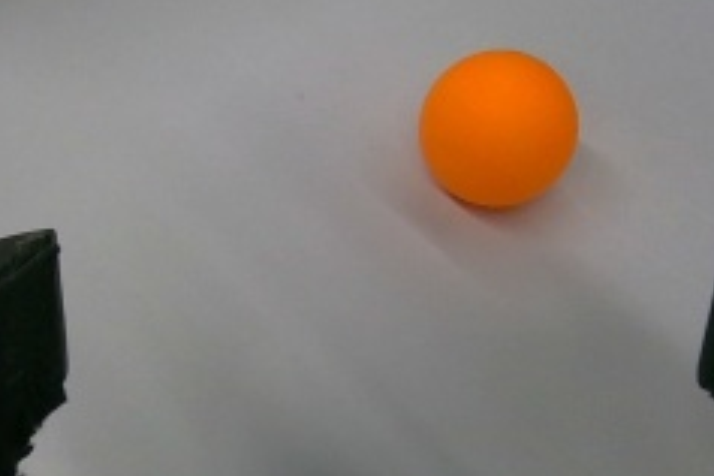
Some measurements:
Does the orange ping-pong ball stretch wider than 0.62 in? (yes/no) yes
